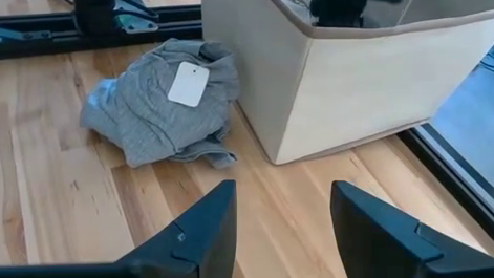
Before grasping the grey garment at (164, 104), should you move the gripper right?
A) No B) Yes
A)
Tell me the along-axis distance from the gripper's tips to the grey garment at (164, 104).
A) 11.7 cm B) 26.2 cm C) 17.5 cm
B)
